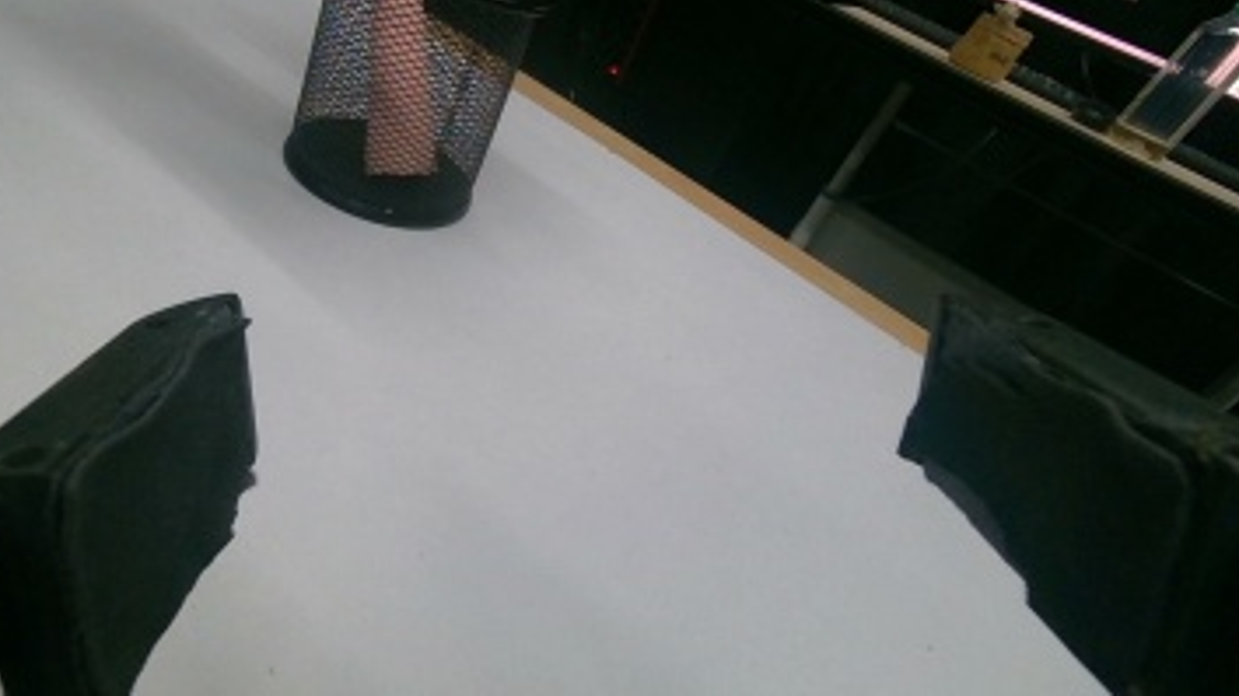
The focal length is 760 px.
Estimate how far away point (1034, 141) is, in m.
0.963
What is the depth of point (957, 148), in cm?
152.7
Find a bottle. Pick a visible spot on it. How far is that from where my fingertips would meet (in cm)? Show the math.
Where the fingertips would meet: pixel (579, 320), depth ≈ 11.2 cm
Bottle: pixel (1219, 50), depth ≈ 101.6 cm
Ahead = object depth - fingertip depth = 101.6 - 11.2 = 90.4 cm
Right of the fingertips ≈ 93.1 cm
Down from the fingertips ≈ -30.9 cm
Distance = sqrt(ahead^2 + right^2 + down^2) = sqrt(90.4^2 + 93.1^2 + (-30.9)^2) = 133.4 cm
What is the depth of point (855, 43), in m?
1.038
